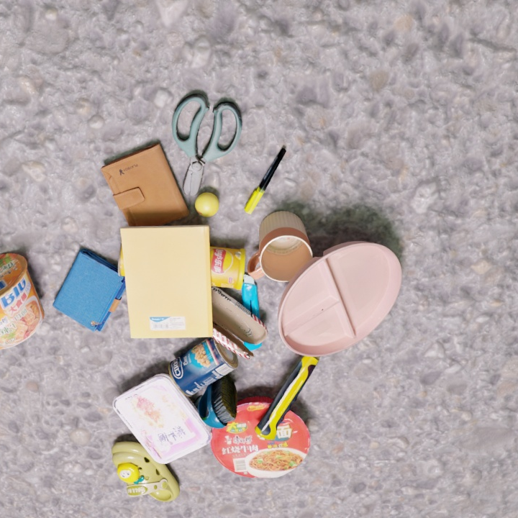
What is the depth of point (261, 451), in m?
1.26
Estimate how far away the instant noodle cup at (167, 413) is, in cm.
128.3
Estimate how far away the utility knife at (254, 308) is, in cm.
119.8
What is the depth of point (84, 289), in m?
1.17
